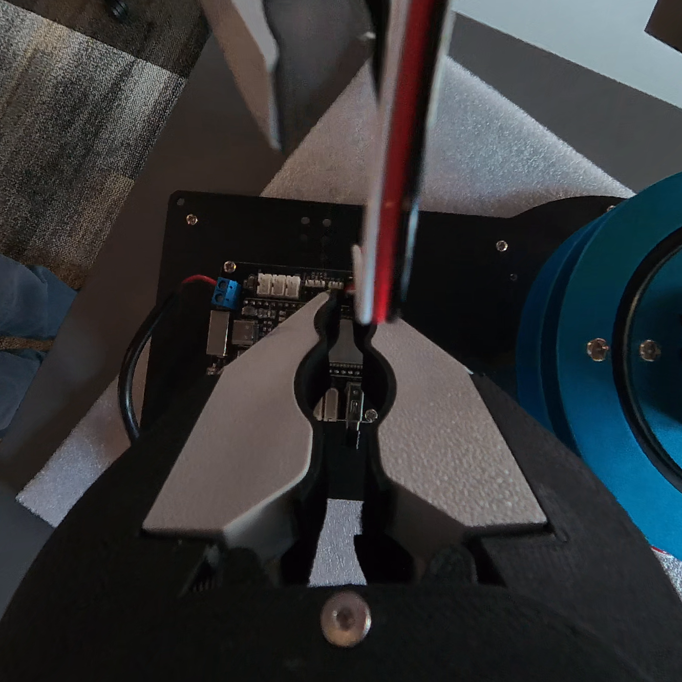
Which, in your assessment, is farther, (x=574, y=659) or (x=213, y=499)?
(x=213, y=499)

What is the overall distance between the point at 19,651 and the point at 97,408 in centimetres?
15.1

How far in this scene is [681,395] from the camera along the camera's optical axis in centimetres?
11.3

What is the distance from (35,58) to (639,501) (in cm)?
182.2

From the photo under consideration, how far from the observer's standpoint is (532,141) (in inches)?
7.77

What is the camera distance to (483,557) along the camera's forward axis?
6.1 cm

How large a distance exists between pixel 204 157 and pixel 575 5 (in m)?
0.681

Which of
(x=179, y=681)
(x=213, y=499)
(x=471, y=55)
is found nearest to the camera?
(x=179, y=681)

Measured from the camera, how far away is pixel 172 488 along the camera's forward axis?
2.82 inches

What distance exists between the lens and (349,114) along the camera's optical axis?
0.198 metres

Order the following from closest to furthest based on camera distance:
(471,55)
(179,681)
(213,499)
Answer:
(179,681), (213,499), (471,55)

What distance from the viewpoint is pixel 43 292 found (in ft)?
2.684

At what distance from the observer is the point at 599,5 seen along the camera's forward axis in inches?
22.72

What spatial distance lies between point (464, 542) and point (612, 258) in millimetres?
96

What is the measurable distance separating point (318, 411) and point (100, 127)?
1.505 metres

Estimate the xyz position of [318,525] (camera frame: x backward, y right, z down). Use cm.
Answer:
(-18.0, -1.0, 8.0)

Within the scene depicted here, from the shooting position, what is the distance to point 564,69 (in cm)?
20.5

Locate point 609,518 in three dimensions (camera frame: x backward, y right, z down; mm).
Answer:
(-65, 43, 28)

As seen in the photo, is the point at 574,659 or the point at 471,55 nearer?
the point at 574,659

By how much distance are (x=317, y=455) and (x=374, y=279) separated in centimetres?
3.5

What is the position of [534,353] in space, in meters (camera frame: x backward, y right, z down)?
(-0.132, 0.063, 0.004)

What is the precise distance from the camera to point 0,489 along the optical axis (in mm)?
187
